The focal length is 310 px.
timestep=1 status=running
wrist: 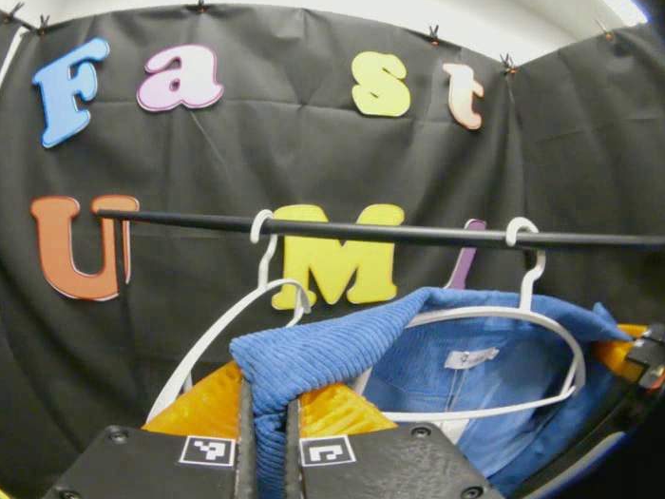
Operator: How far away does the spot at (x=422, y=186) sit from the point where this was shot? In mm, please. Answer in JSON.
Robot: {"estimate_mm": 791}
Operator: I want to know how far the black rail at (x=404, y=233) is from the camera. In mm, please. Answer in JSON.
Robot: {"estimate_mm": 240}
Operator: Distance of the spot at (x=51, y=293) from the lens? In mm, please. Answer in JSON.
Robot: {"estimate_mm": 514}
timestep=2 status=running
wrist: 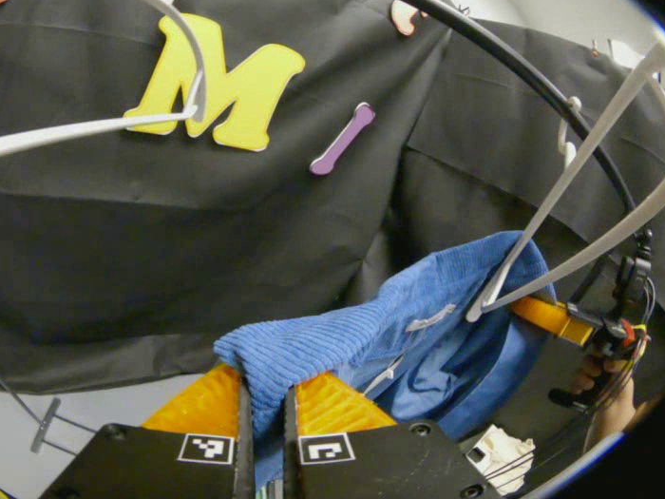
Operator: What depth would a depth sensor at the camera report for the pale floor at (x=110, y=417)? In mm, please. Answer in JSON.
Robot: {"estimate_mm": 702}
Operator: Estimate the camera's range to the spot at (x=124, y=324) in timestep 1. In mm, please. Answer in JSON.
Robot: {"estimate_mm": 602}
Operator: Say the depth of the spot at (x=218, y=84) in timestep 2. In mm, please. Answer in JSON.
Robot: {"estimate_mm": 481}
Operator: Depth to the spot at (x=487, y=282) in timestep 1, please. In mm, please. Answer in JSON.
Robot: {"estimate_mm": 889}
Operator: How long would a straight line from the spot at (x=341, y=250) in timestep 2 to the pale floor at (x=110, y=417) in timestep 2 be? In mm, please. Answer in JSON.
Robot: {"estimate_mm": 1106}
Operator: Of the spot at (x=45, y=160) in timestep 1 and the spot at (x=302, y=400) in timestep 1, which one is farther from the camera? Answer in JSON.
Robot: {"estimate": "spot at (x=45, y=160) in timestep 1"}
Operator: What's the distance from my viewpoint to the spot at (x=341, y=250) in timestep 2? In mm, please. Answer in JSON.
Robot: {"estimate_mm": 1084}
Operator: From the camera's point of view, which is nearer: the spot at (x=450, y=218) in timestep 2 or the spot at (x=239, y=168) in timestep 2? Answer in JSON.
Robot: {"estimate": "spot at (x=239, y=168) in timestep 2"}
